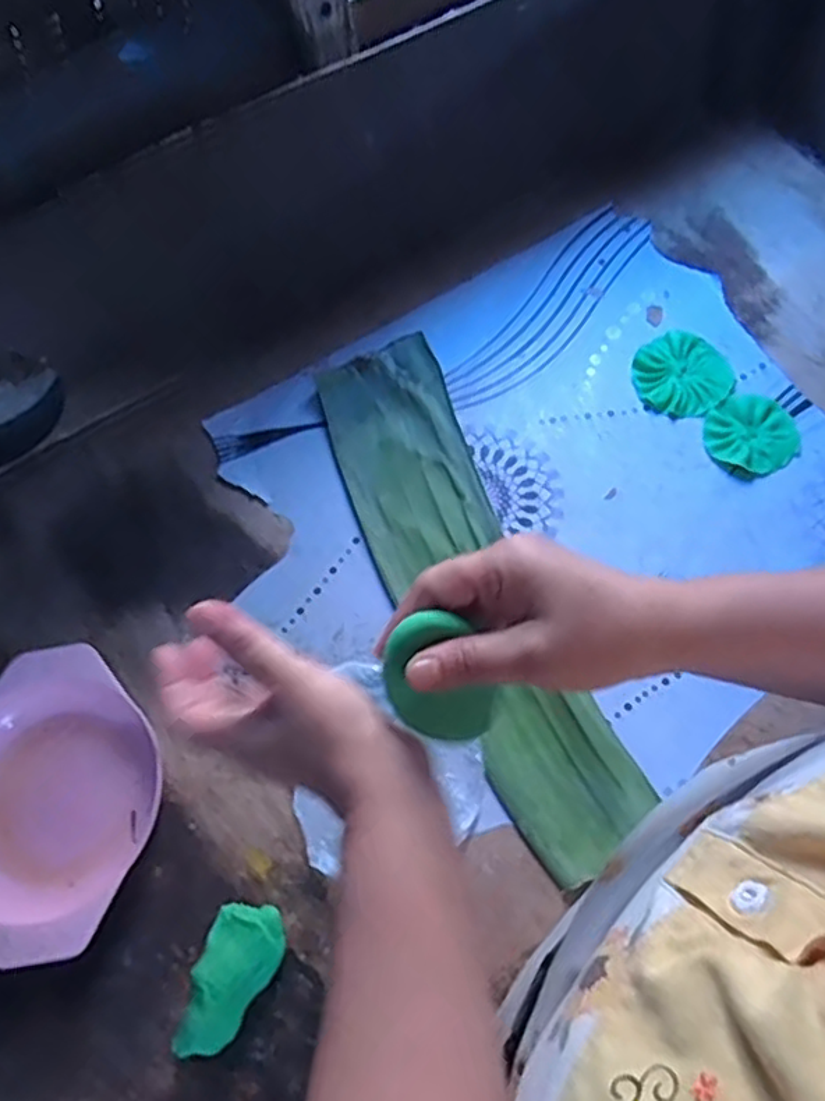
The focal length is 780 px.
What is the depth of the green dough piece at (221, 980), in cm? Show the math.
Endpoints: (263, 905), (197, 1057)
True size ≈ 9.8 cm
Size in the image = sqrt((263 - 197)^2 + (1057 - 905)^2) = 166 px
Depth = focal length * true size / size in the image = 780 * 9.8 / 166 = 46.0 cm
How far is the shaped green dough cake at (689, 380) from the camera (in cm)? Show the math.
Endpoints: (631, 375), (735, 375)
True size ≈ 8.4 cm
Size in the image = 735 - 631 = 104 px
Depth = focal length * true size / size in the image = 780 * 8.4 / 104 = 63.0 cm
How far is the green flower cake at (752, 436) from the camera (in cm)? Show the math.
Endpoints: (702, 435), (800, 435)
True size ≈ 7.6 cm
Size in the image = 800 - 702 = 98 px
Depth = focal length * true size / size in the image = 780 * 7.6 / 98 = 60.5 cm
